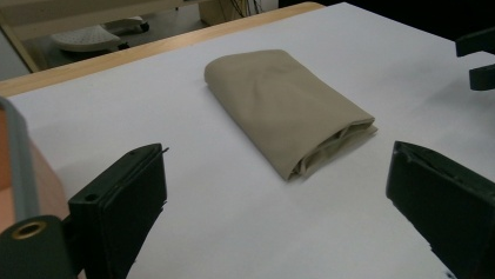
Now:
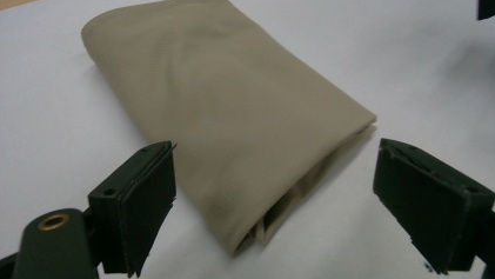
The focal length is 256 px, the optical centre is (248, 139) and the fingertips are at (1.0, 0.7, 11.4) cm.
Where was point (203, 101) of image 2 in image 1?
[273, 104]
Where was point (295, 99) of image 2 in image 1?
[324, 104]
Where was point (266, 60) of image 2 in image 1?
[308, 85]
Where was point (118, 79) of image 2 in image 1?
[225, 91]
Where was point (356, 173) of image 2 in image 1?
[365, 154]
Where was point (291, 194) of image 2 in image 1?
[320, 154]
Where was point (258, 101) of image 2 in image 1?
[303, 104]
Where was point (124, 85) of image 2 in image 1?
[229, 94]
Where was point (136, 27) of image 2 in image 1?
[237, 65]
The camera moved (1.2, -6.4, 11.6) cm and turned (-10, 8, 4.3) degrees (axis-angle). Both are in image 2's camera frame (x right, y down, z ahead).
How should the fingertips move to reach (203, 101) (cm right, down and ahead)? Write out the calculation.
Match in image 1: (273, 104)
Lens distortion: small
Corrected for the turn = (273, 104) rotated by (10, -8, -4.3) degrees = (233, 57)
Parallax in y = 57 − 101 = -44 px
Pixels from centre = 57 − 139 = -82 px
Depth = (focal length × move down − pixels from centre × move ahead) ÷ parallax = (256 × (-6.4) − (-82) × 11.6) ÷ (-44) = (-1638.4 − (-951.2)) ÷ (-44) = -687.2 ÷ (-44) = 15.6 cm
Right of the camera = (x − centre x) × depth ÷ focal length = (203 − 248) × 15.6 ÷ 256 = -2.7 cm
Down from the camera = (y − centre y) × depth ÷ focal length = (101 − 139) × 15.6 ÷ 256 = -2.3 cm
From the fingertips = (right, down, depth) − fingertips = (-2.7, -2.3, 15.6) − (1.0, 0.7, 11.4) = (-3.7, -3.0, 4.2) cm
Is that point where the fingertips would close? no
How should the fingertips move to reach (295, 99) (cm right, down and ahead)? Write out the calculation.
Match in image 1: (324, 104)
Lens distortion: small
Corrected for the turn = (324, 104) rotated by (10, -8, -4.3) degrees = (284, 54)
Parallax in y = 54 − 99 = -45 px
Pixels from centre = 54 − 139 = -85 px
Depth = (focal length × move down − pixels from centre × move ahead) ÷ parallax = (256 × (-6.4) − (-85) × 11.6) ÷ (-45) = (-1638.4 − (-986)) ÷ (-45) = -652.4 ÷ (-45) = 14.5 cm
Right of the camera = (x − centre x) × depth ÷ focal length = (295 − 248) × 14.5 ÷ 256 = 2.7 cm
Down from the camera = (y − centre y) × depth ÷ focal length = (99 − 139) × 14.5 ÷ 256 = -2.3 cm
From the fingertips = (right, down, depth) − fingertips = (2.7, -2.3, 14.5) − (1.0, 0.7, 11.4) = (1.7, -3.0, 3.1) cm
Is that point where the fingertips would close? no
